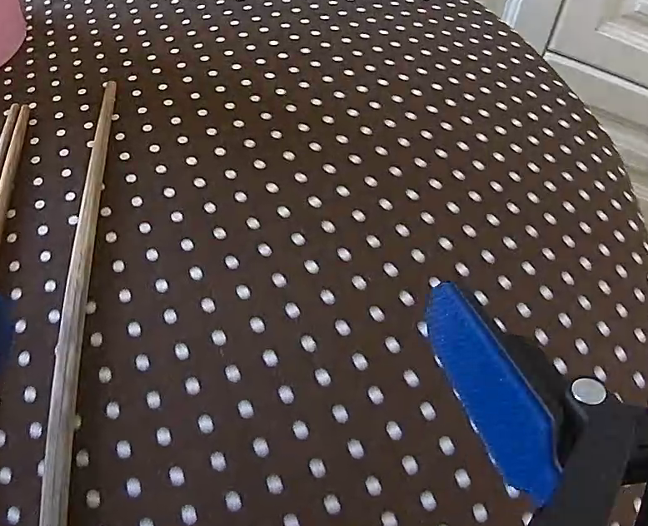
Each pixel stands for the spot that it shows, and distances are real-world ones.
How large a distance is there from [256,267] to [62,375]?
71mm

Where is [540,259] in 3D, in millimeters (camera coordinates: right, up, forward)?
(82, -2, 182)

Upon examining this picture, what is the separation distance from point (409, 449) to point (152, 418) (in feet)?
0.239

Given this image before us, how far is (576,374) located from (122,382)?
14.4cm

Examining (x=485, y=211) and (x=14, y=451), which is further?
(x=485, y=211)

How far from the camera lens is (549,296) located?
0.176 meters

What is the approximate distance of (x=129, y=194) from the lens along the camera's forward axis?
0.581 ft

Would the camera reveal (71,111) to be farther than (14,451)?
Yes

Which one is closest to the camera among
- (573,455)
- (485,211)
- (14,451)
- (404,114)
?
(573,455)

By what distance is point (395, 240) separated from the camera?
18.1 centimetres

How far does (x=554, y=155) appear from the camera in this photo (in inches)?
8.40

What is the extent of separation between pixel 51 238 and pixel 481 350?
0.142 m

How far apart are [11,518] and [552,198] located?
0.219 m

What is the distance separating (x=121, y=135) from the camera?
192 millimetres

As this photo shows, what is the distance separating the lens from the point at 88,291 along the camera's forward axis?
155mm

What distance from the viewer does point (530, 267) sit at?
18.1 centimetres

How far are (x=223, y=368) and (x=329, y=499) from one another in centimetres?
5.0

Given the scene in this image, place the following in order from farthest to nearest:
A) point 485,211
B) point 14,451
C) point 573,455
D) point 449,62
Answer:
point 449,62 > point 485,211 > point 14,451 > point 573,455

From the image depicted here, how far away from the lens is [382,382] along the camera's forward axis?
6.01 inches

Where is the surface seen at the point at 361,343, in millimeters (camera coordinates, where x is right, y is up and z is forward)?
(12, -25, 159)

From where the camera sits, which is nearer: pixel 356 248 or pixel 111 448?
pixel 111 448

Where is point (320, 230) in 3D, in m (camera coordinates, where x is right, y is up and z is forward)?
(-0.001, 0.011, 0.179)

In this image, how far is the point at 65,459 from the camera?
12.4 centimetres
